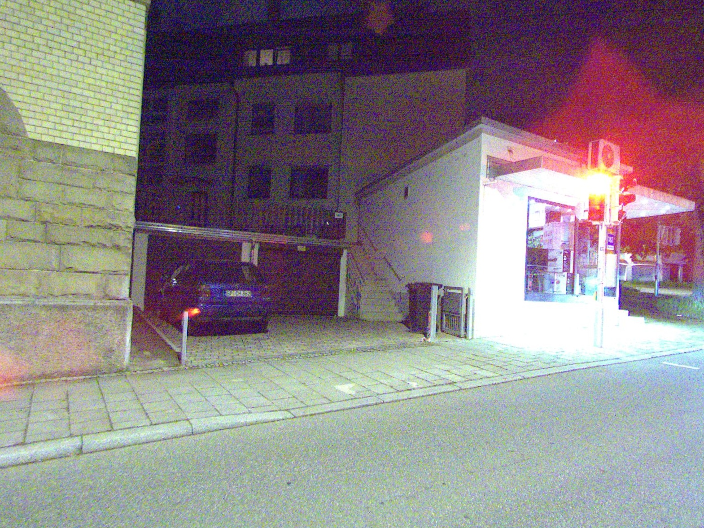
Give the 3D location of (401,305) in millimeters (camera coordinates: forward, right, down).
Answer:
(12399, 1365, 1104)

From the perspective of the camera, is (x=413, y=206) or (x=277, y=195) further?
(x=277, y=195)

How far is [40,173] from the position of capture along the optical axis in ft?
16.3

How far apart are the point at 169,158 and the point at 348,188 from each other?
27.4 feet

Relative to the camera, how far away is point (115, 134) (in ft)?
17.8

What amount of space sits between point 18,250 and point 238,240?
7.74m

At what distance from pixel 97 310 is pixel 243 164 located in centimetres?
1464

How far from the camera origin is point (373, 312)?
40.1 ft

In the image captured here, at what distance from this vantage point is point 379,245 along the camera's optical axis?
1427 cm

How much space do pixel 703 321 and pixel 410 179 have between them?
8655 mm

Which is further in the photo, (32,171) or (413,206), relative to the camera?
(413,206)

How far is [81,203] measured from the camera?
524 cm

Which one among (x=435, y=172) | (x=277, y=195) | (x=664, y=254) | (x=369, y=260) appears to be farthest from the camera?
(x=664, y=254)

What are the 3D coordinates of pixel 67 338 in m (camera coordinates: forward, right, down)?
(5.06, -3.36, 0.85)

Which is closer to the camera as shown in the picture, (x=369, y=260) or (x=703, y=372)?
(x=703, y=372)

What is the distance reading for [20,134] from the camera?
4.89m

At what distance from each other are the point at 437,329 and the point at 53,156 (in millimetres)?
7724

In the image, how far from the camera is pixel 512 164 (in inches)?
342

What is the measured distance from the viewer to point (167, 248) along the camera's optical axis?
38.9 feet

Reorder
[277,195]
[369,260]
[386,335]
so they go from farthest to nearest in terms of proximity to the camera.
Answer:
[277,195]
[369,260]
[386,335]

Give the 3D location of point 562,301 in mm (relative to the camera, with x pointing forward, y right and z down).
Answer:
(10738, 4979, 860)

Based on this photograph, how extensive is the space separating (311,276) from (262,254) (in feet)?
5.37

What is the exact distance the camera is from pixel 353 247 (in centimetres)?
1597
